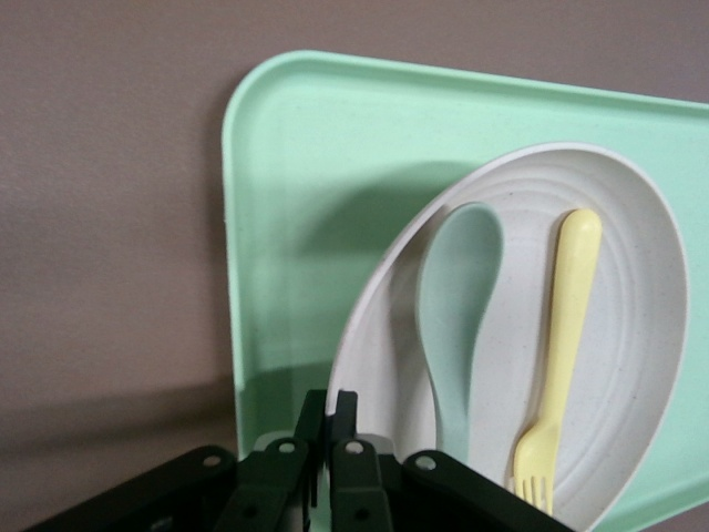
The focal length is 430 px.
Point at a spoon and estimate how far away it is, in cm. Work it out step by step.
Location: (459, 289)
Edges: (435, 413), (470, 204)
Apparent span = √((470 − 435)² + (413 − 204)²) = 212 px
Real span ≈ 8.0 cm
Depth = focal length × real span ÷ apparent span = 430 × 8.0 ÷ 212 = 16.2 cm
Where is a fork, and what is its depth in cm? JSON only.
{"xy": [558, 331], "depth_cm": 19.6}
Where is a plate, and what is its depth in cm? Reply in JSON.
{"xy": [620, 331], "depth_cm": 21.4}
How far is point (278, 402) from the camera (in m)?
0.182
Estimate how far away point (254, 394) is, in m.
0.176
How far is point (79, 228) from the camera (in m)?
0.147
